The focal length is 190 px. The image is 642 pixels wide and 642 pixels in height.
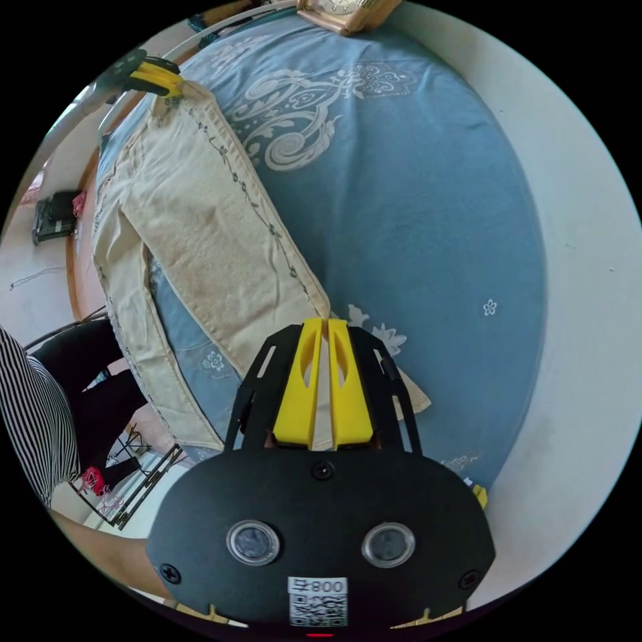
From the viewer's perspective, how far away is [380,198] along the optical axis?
0.192 m

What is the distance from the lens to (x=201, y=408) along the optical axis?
34.7cm

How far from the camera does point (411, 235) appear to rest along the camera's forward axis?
19.6 cm

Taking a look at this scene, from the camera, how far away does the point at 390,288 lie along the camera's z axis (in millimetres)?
218

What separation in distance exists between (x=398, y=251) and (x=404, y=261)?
14mm

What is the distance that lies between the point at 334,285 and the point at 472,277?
180 millimetres

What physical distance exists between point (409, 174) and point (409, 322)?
18.8cm

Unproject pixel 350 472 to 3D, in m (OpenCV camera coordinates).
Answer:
(0.008, 0.042, 0.044)

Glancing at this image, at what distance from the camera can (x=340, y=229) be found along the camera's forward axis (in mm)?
212

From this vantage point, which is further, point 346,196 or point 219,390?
point 219,390

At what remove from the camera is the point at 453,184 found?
164mm

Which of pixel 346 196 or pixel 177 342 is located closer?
pixel 346 196

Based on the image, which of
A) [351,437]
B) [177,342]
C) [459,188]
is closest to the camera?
[351,437]

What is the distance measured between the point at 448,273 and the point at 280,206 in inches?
9.08

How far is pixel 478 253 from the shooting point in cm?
18.1

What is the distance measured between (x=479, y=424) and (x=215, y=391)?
0.489m

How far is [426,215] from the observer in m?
0.185

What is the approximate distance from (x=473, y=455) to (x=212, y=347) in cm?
53.9

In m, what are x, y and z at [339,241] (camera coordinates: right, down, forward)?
(0.018, -0.102, 0.216)

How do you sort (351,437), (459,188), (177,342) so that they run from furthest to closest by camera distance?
(177,342) > (459,188) > (351,437)

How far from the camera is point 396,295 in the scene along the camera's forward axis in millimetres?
218

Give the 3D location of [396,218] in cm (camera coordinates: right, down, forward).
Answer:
(8.6, -12.8, 19.5)

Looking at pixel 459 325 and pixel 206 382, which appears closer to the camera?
pixel 459 325
